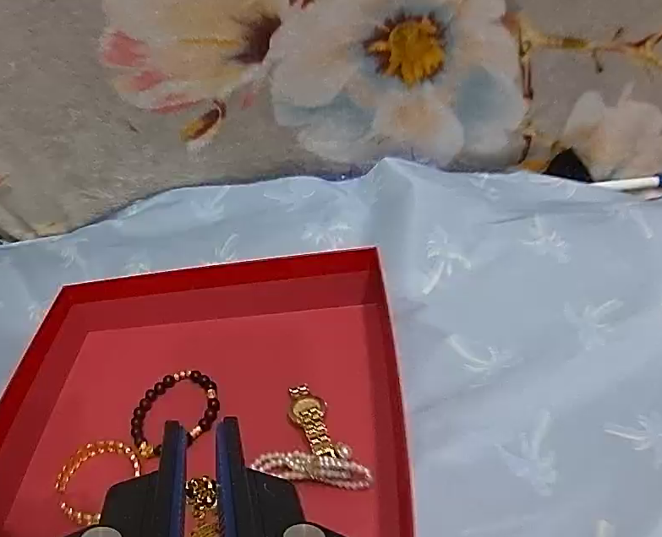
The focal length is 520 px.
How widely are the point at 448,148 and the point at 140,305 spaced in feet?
1.012

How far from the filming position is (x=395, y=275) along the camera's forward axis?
0.390 meters

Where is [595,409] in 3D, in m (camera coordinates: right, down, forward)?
(0.170, 0.081, 0.289)

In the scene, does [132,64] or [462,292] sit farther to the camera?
[132,64]

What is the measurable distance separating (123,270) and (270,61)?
22.6 cm

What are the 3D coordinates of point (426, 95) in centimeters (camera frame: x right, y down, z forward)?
(8.9, -15.0, 43.9)

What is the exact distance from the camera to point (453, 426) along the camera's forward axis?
11.54 inches

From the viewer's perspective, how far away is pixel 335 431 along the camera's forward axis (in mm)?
300

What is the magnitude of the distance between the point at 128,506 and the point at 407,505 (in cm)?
16.3

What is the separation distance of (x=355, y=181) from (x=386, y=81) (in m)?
0.100

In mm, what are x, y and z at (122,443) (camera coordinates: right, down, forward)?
(-128, 111, 297)

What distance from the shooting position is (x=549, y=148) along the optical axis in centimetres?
47.4

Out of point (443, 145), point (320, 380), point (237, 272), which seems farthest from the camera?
point (443, 145)

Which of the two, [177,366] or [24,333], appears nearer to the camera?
[177,366]

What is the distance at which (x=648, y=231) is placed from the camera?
37.2cm

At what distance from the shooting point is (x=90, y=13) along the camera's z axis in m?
0.377

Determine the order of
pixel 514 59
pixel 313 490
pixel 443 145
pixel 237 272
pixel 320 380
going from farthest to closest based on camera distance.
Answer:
pixel 443 145 > pixel 514 59 > pixel 237 272 > pixel 320 380 > pixel 313 490

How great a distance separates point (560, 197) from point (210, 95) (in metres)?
0.320

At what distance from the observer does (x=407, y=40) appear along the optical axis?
15.75 inches

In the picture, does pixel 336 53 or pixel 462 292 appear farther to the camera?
pixel 336 53

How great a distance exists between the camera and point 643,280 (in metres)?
0.347

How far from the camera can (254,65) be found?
1.389 feet

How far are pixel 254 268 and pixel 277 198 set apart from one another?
138mm
